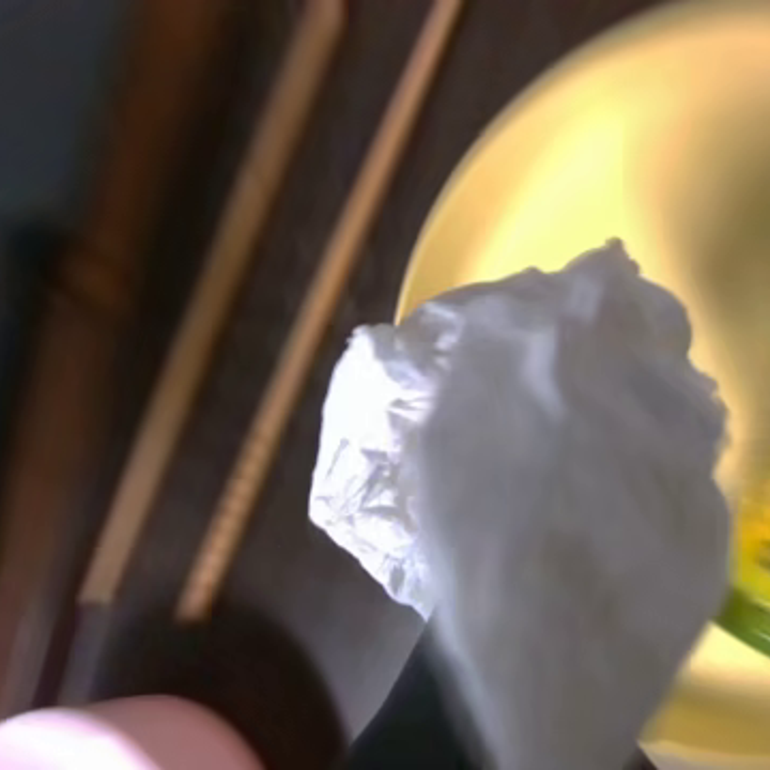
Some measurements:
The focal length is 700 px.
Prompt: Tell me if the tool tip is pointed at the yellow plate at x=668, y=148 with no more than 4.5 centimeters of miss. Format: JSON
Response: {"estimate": false}

